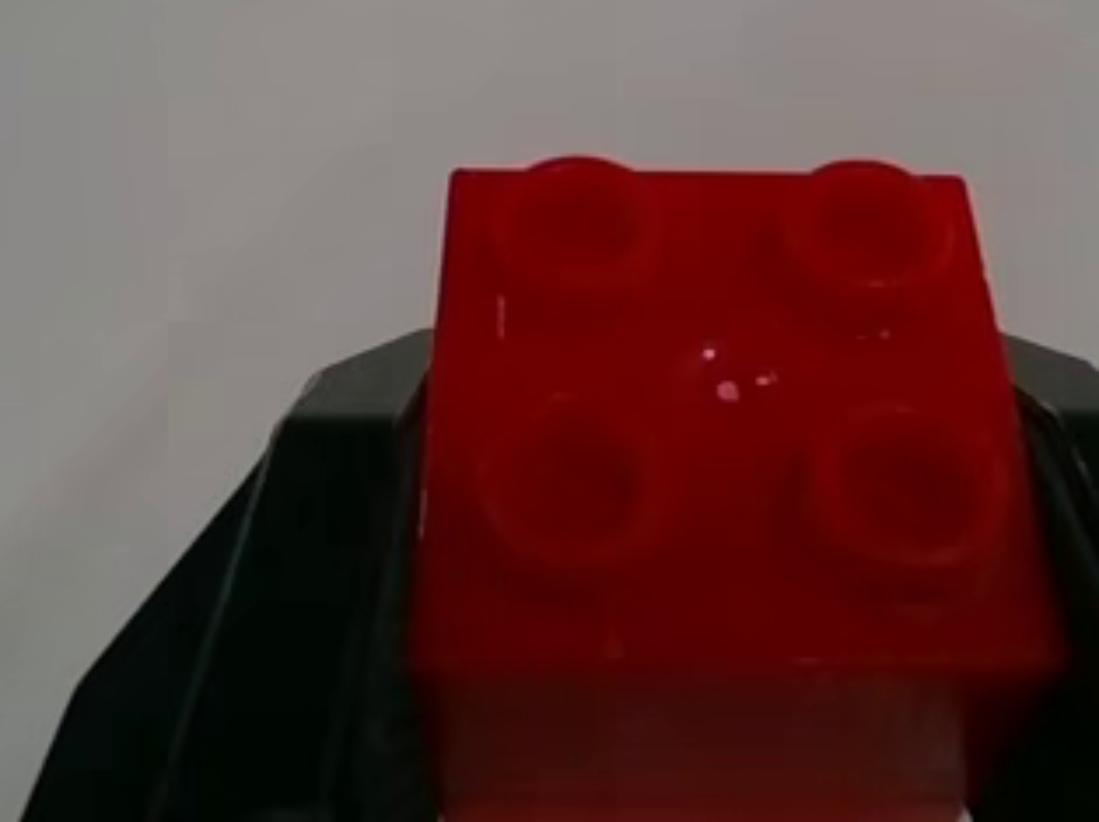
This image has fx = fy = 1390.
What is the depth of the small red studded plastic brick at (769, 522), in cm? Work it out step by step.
Actual size ~ 3.1 cm
Edges: (421, 522), (1030, 522)
Apparent size = 1030 - 421 = 609 px
Distance from the camera = focal length * actual size / apparent size = 1390 * 3.1 / 609 = 7.1 cm
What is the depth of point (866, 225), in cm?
7.9
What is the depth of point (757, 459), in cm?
7.1
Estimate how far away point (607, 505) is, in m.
0.07
